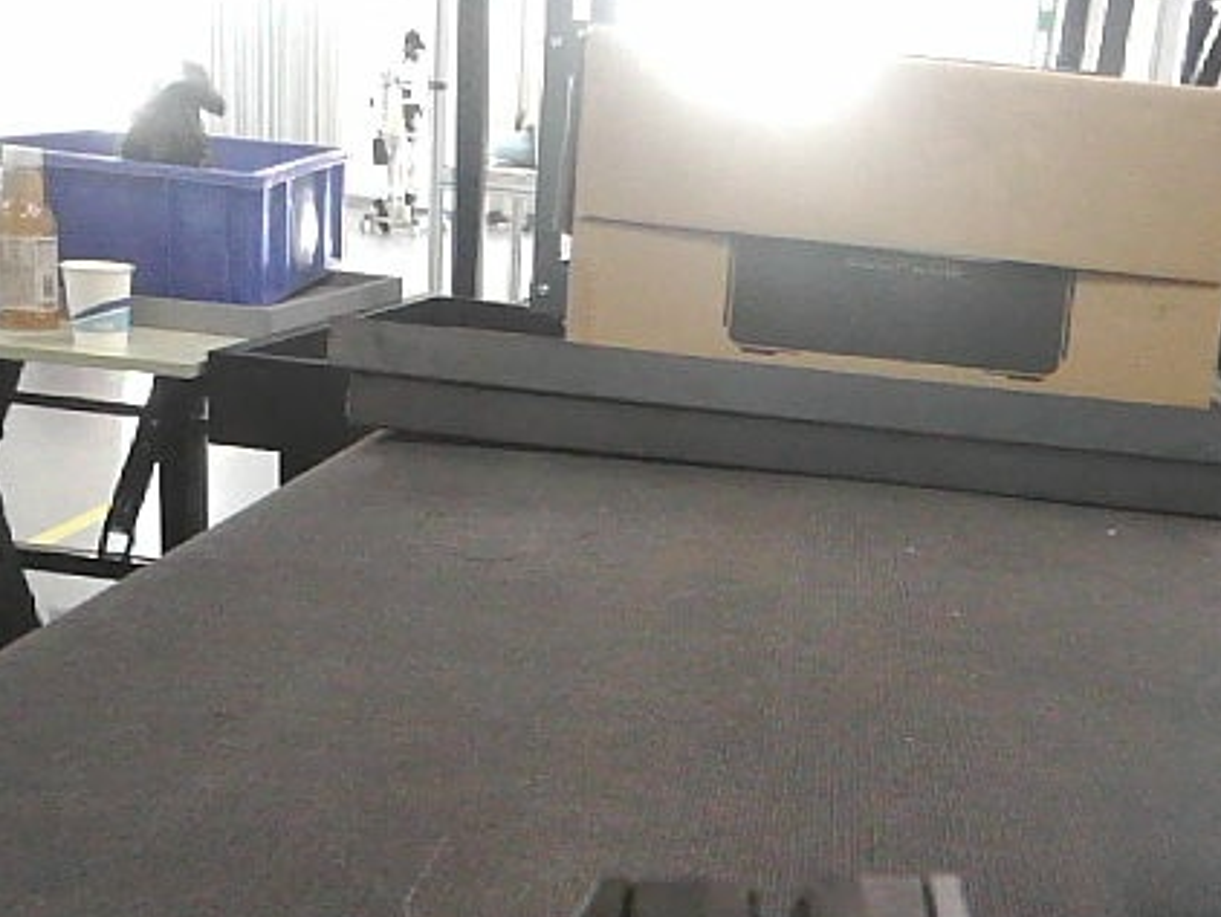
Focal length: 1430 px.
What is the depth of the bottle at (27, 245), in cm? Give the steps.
Real size: about 20.9 cm
Edge pixels: (27, 148), (27, 328)
Size in pixels = 328 - 148 = 180 px
Depth = focal length * real size / size in pixels = 1430 * 20.9 / 180 = 166.0 cm
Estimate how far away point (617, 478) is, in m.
1.012
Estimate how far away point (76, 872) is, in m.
0.439
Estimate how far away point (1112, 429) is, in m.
1.051
